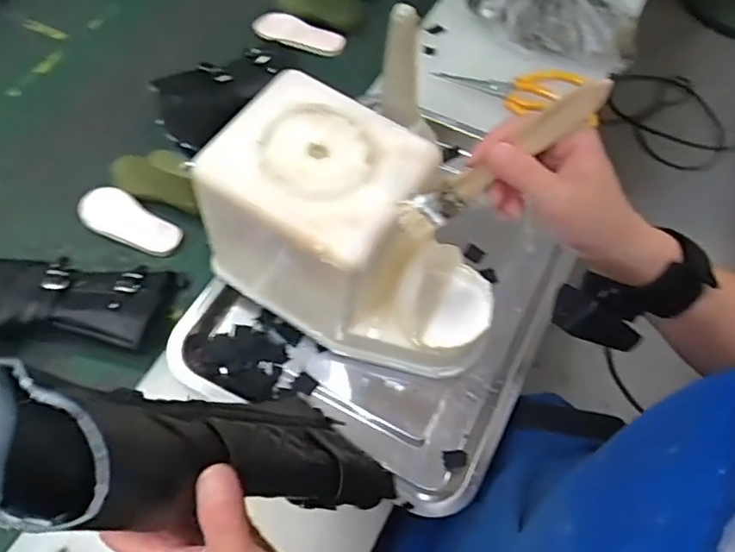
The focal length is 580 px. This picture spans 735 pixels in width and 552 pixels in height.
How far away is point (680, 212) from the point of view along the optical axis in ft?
5.934

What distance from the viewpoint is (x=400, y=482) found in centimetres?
46.9

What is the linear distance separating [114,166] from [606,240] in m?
0.551

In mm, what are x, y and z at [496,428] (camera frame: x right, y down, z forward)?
(107, 126, 484)

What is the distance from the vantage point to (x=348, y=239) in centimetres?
39.7

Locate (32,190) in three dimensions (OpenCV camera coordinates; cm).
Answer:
(-39.4, -10.1, 68.4)

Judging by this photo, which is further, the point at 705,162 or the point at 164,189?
the point at 705,162

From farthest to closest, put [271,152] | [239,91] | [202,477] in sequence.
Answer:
[239,91] > [271,152] > [202,477]

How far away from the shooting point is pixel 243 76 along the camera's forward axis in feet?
2.441

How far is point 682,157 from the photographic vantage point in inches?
73.07

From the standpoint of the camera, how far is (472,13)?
76.4cm

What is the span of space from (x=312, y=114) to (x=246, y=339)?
0.217 metres

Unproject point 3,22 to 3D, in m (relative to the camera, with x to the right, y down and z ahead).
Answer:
(-0.536, -0.373, 0.859)

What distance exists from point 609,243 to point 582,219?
0.97 inches

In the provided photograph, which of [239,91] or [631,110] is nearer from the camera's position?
[239,91]

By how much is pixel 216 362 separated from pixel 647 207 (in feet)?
5.471

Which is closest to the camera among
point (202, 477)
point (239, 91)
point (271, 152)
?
point (202, 477)

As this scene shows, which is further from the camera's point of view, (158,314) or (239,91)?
(239,91)

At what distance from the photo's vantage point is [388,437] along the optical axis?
0.497 metres

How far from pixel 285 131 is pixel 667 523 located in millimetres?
342

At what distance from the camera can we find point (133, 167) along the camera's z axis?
26.19 inches

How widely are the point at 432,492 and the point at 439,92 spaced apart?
46.5cm

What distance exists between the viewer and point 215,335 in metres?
0.539
